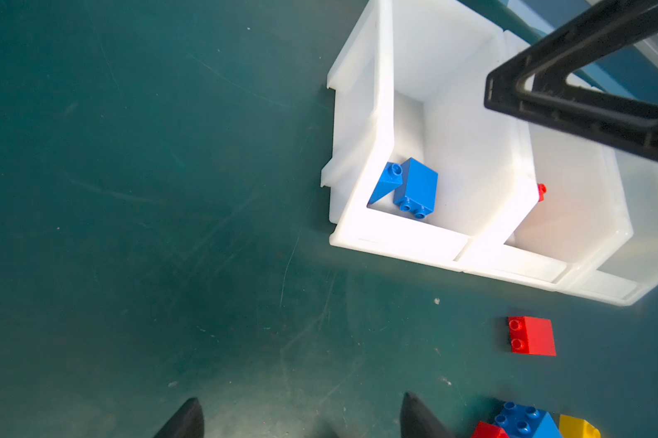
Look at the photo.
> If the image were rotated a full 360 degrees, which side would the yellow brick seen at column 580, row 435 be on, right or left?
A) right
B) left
A
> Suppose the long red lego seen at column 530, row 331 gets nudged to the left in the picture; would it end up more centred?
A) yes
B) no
A
